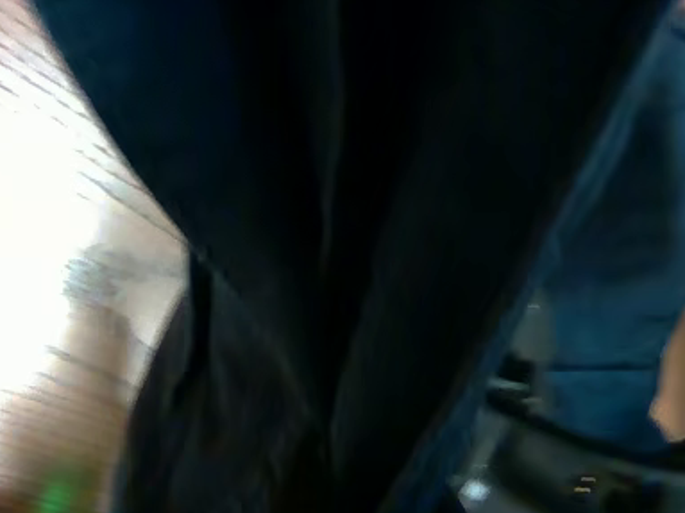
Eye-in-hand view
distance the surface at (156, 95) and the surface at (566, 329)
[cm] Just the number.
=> 30.0
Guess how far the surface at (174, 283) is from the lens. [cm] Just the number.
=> 28.4
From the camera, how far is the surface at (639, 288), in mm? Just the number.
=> 390
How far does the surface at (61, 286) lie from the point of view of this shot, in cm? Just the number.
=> 26.9
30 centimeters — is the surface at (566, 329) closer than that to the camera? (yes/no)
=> no
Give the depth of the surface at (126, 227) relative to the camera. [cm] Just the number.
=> 26.6
